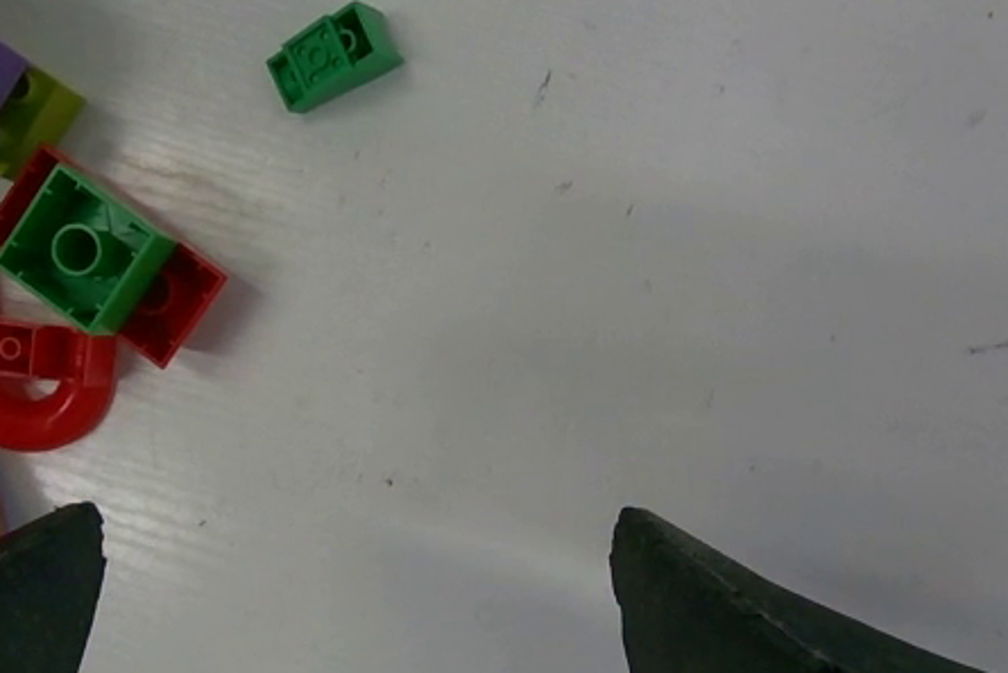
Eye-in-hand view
> Want the small green brick located at (345,53) closer to the image centre? Push it from which side, right or left?
left
> To grab the small green brick located at (345,53), should the gripper move toward the right or left side of the image?
left
